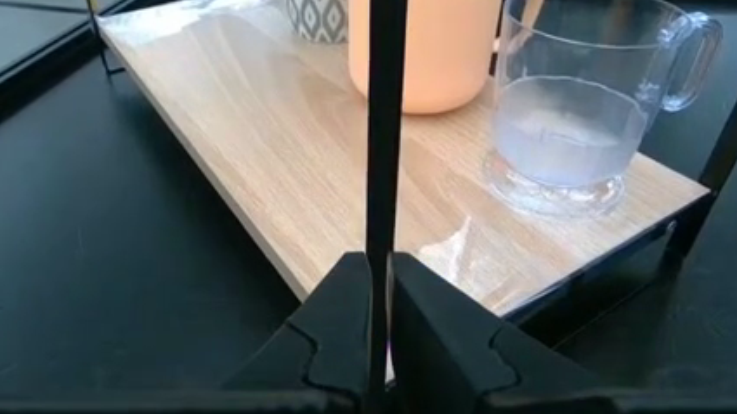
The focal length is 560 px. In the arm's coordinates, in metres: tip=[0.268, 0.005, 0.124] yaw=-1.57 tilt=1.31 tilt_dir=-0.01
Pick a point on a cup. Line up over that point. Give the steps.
Cup: pixel (602, 64)
Going straight down, the gripper lands: below the image
Gap right in the image ≈ 0.094 m
Gap up in the image ≈ 0.120 m
Image right, in the arm's axes = (cos(yaw), sin(yaw)) = (cos(-1.57), sin(-1.57)) = (0.001, -1.000)
Image up, in the arm's axes = (-sin(yaw), cos(yaw)) = (1.000, 0.001)
Move = gap right × image right + gap up × image up = 0.094 × (0.001, -1.000) + 0.120 × (1.000, 0.001) = (0.120, -0.094) m
Target = tip + move = (0.268, 0.005) + (0.120, -0.094) = (0.388, -0.089) m
Distance to move = √(0.120² + (-0.094)²) = 0.152 m
Already lined up (within 0.02 m)? 0.152 ≥ 0.02, so no
